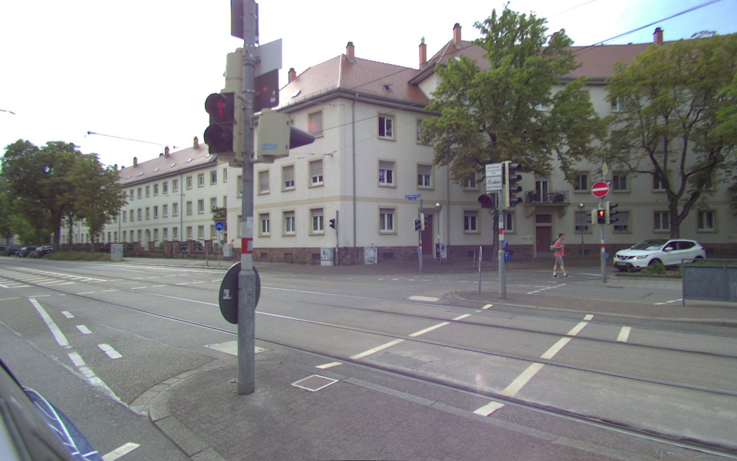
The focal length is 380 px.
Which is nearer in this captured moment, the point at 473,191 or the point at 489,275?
the point at 489,275

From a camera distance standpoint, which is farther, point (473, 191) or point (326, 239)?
point (473, 191)

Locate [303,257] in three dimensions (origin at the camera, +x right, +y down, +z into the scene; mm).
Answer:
(-3810, 1758, 24804)

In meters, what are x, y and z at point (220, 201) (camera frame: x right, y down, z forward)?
(-15.54, -2.96, 41.95)

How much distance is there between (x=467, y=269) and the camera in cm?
2098

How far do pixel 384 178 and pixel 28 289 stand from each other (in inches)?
718

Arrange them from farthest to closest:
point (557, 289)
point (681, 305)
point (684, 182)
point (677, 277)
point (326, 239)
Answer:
point (684, 182), point (326, 239), point (677, 277), point (557, 289), point (681, 305)

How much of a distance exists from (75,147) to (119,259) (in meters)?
20.8

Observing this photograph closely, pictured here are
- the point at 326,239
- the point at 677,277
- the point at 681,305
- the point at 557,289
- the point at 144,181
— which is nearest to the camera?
the point at 681,305

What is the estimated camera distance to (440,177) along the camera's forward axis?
2663cm

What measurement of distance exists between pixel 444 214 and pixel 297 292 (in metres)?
17.2

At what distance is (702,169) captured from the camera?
23.3 m

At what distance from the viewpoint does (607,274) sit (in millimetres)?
17310

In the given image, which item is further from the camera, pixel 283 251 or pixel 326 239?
pixel 283 251

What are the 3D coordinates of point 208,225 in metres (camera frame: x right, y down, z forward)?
(-17.60, -0.45, 43.54)

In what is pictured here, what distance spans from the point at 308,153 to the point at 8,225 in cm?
6777

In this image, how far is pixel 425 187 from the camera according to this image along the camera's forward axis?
26.3 meters

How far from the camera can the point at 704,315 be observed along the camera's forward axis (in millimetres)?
6838

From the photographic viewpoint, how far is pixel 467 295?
388 inches

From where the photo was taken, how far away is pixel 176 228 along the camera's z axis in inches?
1901

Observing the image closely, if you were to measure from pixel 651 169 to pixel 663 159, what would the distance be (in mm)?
1121

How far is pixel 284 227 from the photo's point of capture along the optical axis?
86.5 ft

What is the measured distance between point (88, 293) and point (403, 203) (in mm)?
17920
